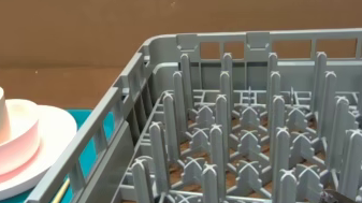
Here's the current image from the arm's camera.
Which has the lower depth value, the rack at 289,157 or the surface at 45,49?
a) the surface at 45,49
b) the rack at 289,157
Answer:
b
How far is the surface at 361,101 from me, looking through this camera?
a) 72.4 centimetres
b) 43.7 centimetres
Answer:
b
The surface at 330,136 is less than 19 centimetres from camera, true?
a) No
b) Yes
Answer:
a
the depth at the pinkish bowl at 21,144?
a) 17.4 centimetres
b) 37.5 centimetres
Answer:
b
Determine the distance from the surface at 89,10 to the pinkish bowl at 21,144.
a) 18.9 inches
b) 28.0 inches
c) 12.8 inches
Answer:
c
